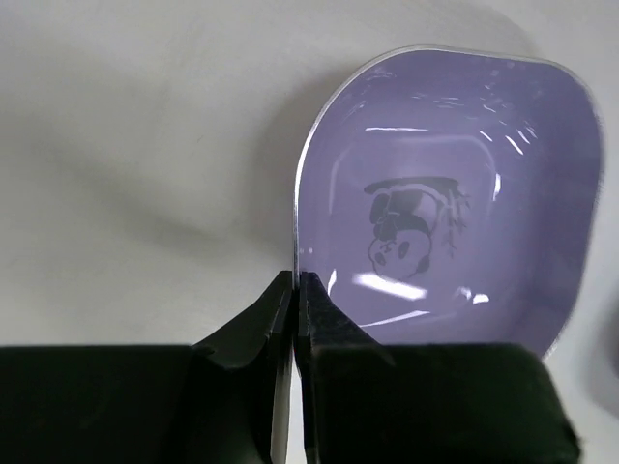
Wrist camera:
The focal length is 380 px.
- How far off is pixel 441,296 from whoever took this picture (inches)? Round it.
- ~8 in
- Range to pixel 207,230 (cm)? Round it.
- ~16 cm
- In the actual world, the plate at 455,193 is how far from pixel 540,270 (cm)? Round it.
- ~6 cm
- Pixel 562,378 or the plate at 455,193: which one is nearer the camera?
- the plate at 455,193
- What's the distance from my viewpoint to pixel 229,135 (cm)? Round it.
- ~15 cm
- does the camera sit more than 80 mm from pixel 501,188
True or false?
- true
